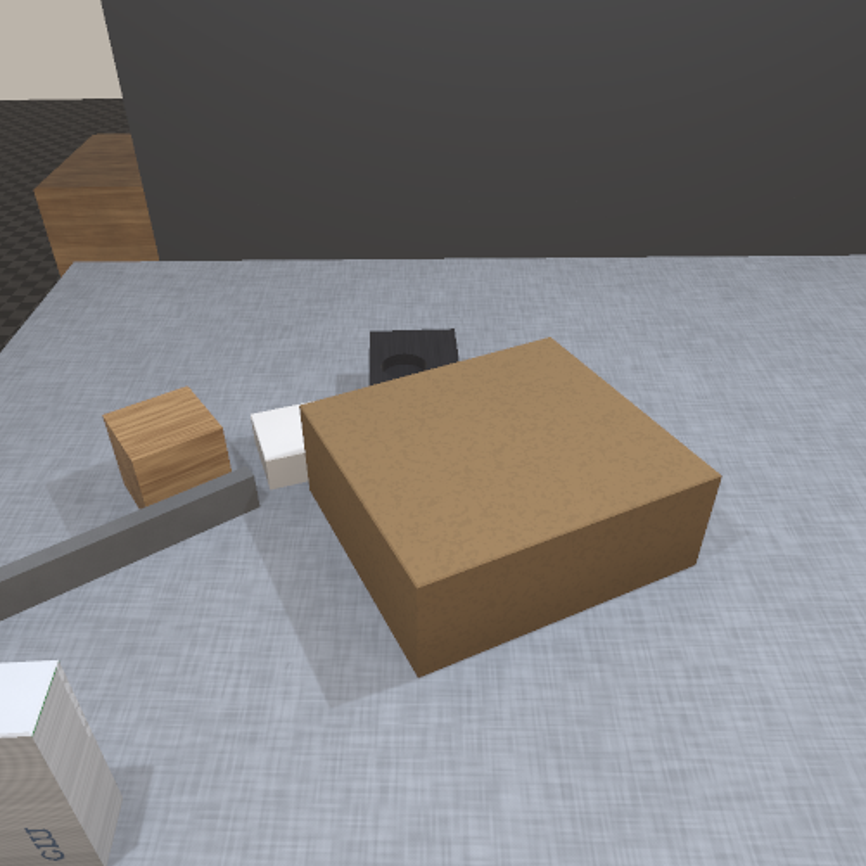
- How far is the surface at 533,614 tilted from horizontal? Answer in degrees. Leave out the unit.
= 90
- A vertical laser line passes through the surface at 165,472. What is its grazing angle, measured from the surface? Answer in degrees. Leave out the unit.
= 0
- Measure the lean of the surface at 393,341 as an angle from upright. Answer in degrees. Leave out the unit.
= 90
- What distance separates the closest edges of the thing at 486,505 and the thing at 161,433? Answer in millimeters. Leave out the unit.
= 41
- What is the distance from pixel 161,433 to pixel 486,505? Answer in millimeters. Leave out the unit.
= 178
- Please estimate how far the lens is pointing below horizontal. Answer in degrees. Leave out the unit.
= 37
